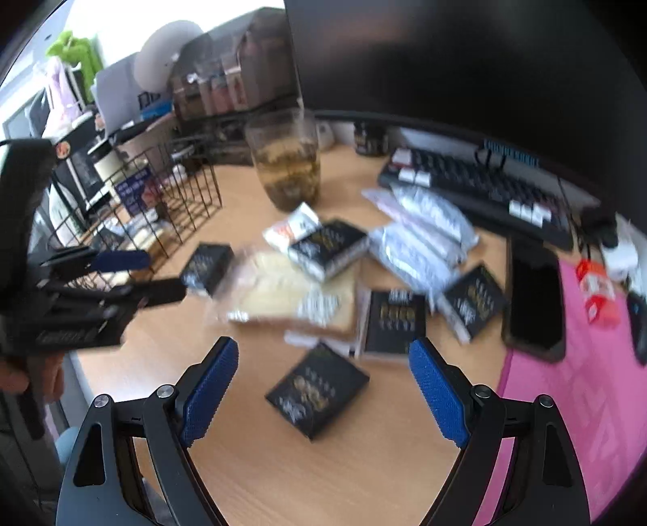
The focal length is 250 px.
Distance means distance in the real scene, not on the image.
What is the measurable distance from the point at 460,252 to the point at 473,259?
0.069ft

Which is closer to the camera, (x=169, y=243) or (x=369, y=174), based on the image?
(x=169, y=243)

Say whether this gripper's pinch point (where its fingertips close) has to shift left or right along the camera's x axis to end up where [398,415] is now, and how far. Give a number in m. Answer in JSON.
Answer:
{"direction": "right", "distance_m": 0.054}

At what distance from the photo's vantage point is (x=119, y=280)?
0.257m

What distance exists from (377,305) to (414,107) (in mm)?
224

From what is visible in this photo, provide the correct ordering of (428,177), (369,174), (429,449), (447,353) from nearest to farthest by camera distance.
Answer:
(429,449)
(447,353)
(428,177)
(369,174)

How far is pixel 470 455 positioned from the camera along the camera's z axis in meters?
0.042

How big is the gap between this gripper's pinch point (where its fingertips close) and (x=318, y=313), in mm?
65

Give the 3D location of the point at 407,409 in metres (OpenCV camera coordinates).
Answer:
(0.062, 0.101, 0.156)

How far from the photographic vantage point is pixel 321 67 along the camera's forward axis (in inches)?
9.28

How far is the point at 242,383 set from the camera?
184 millimetres

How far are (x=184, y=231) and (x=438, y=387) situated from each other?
1.236ft

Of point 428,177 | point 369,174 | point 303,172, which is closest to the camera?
point 303,172

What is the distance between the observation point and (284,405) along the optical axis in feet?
0.500

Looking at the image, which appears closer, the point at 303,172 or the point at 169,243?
the point at 303,172

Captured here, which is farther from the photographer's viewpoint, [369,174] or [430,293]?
[369,174]

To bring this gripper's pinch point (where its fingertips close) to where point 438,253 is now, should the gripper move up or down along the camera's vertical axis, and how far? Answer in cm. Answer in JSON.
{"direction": "up", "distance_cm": 5.4}

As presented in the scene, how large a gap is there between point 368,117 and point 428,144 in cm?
18.6

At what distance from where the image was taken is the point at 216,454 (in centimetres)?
14.4

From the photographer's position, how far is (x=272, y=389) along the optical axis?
161 millimetres

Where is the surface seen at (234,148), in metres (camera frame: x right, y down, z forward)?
(-0.175, -0.246, 0.430)

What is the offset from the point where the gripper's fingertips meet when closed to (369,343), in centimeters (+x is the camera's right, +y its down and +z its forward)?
(3.3, 1.6, 4.7)

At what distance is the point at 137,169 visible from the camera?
366 millimetres

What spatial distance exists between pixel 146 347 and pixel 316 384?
194 mm

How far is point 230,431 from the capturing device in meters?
0.157

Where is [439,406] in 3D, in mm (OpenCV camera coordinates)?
(42, 48, 73)

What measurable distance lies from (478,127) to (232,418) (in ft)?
1.209
